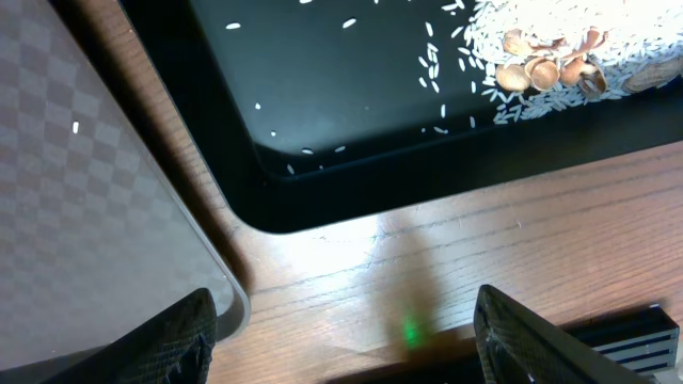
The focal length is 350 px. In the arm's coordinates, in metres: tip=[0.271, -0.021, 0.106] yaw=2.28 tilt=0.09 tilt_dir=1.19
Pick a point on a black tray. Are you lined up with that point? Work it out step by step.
Black tray: pixel (328, 76)
Going straight down, the gripper lands at: (331, 151)
Offset right in the image ≈ -0.001 m
Offset up in the image ≈ 0.042 m
Image right, in the arm's axes = (cos(yaw), sin(yaw)) = (cos(2.28), sin(2.28)) = (-0.651, 0.759)
Image up, in the arm's axes = (-sin(yaw), cos(yaw)) = (-0.759, -0.651)
Move = offset right × image right + offset up × image up = -0.001 × (-0.651, 0.759) + 0.042 × (-0.759, -0.651) = (-0.031, -0.028) m
Target = tip + move = (0.271, -0.021) + (-0.031, -0.028) = (0.240, -0.049) m
Length of the move = √((-0.031)² + (-0.028)²) = 0.042 m
Lined up (within 0.02 m)? 0.042 ≥ 0.02, so no
